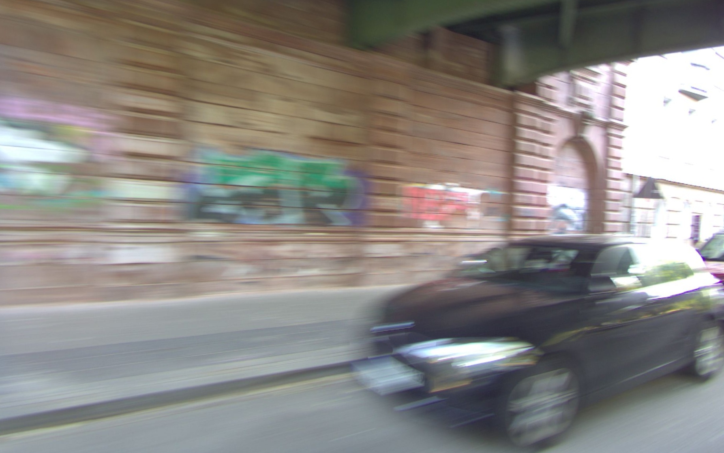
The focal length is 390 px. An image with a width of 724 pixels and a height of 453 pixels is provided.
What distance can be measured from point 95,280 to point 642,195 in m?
14.1

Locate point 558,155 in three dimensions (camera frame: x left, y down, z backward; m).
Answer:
(-5.75, -1.98, -11.30)

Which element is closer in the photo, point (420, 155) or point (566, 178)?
point (420, 155)

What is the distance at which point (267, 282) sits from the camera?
6.78 metres

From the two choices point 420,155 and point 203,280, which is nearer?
point 203,280

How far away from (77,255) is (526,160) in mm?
9371

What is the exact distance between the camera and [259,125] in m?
6.73

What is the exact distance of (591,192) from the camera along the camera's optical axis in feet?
38.9

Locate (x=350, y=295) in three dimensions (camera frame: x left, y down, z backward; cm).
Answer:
(21, 120, -712)

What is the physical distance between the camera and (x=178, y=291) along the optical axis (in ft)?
19.9

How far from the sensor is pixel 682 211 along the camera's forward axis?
15.3 metres

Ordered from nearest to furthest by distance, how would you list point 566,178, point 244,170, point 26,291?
point 26,291 < point 244,170 < point 566,178

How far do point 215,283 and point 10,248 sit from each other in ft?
8.52

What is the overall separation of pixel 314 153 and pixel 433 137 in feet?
9.34

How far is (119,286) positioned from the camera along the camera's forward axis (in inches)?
222

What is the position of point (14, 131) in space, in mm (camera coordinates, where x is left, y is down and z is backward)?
(4576, -1203, -5190)

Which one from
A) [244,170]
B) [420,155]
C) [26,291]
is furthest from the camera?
[420,155]

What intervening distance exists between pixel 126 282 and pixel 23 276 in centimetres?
118

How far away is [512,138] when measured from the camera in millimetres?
9604

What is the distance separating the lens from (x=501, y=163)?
31.3 ft

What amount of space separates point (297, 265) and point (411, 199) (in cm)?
282

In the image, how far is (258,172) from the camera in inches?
265

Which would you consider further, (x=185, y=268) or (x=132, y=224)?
(x=185, y=268)
